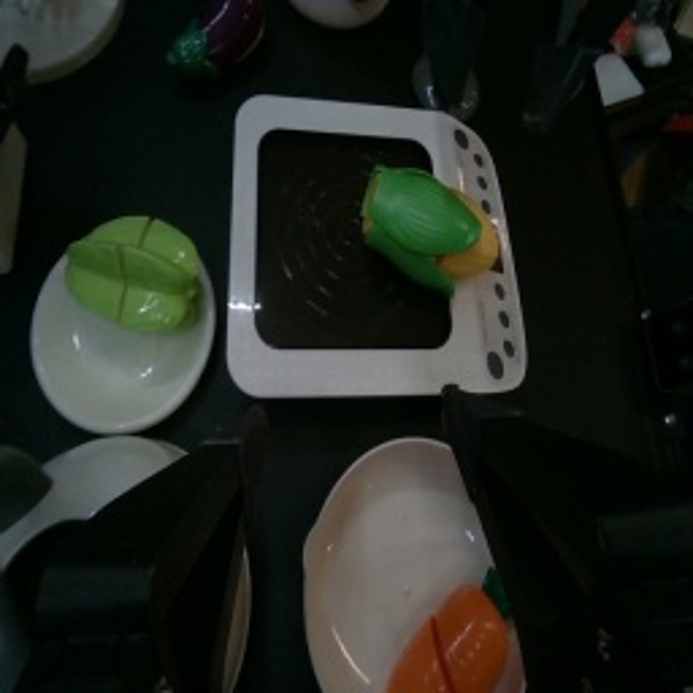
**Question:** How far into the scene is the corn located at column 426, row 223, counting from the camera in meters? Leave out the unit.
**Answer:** 0.229

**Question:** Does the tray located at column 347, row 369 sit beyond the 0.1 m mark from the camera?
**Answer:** Yep

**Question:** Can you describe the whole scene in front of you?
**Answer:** I'm looking down at a dark tabletop with a white-framed toy cooktop, and a toy ear of corn is lying on it. Around it are pale dishes, one holding a green toy vegetable and another an orange toy carrot, and a purple toy eggplant lies near the top. My two dark gripper fingers reach in from the bottom.

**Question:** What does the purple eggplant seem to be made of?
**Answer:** It seems to be made of shiny plastic.

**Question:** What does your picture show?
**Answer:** It shows a dimly lit dark table with toy vegetables, pale dishes and a white-framed, flat appliance with a dark panel, seen past my black gripper fingers.

